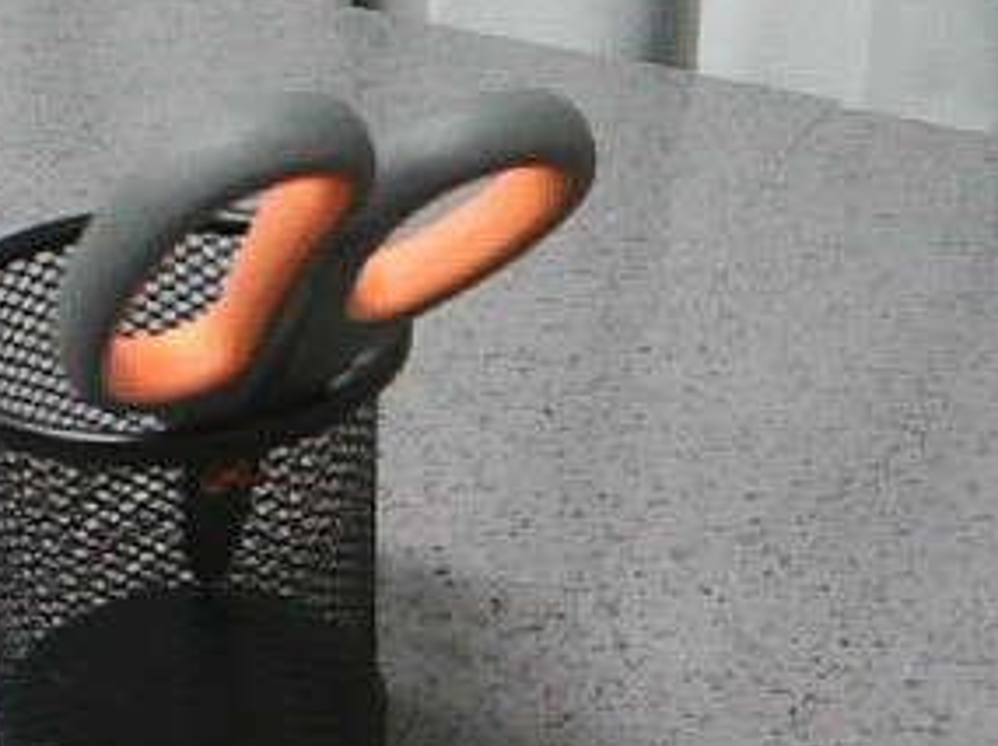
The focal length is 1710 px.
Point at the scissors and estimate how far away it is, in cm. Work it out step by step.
Position in the image: (330, 271)
Opposite edges: (75, 385), (494, 92)
Apparent span = sqrt((494 - 75)**2 + (385 - 92)**2) = 511 px
True span ~ 7.4 cm
Depth = focal length * true span / apparent span = 1710 * 7.4 / 511 = 24.8 cm
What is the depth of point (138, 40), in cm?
69.3
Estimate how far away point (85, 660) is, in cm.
31.9
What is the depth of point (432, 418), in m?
0.462
